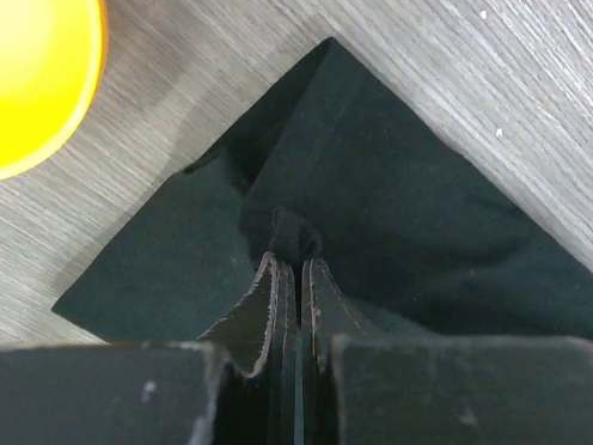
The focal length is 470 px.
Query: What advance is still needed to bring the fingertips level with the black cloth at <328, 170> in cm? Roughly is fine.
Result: 8
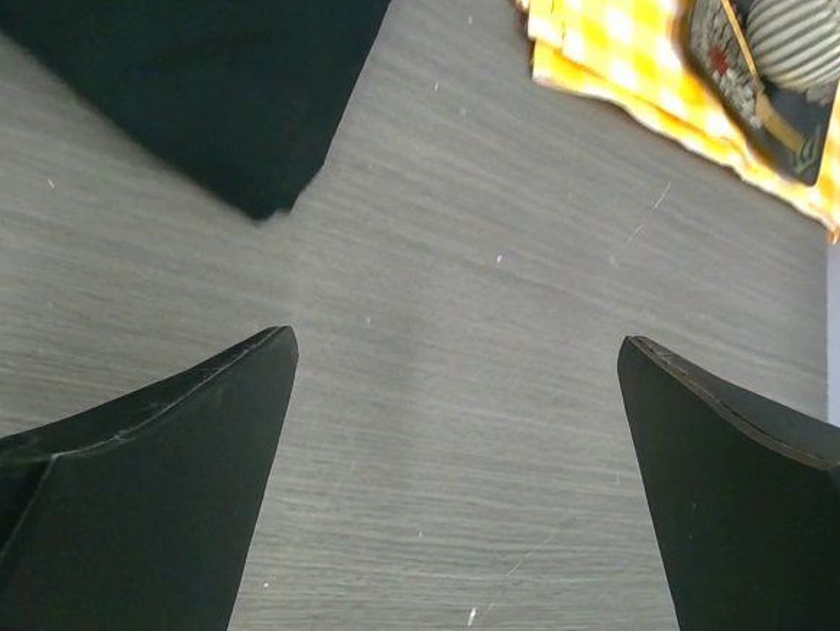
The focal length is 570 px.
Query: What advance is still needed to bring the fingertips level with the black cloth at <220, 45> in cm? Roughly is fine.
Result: 17
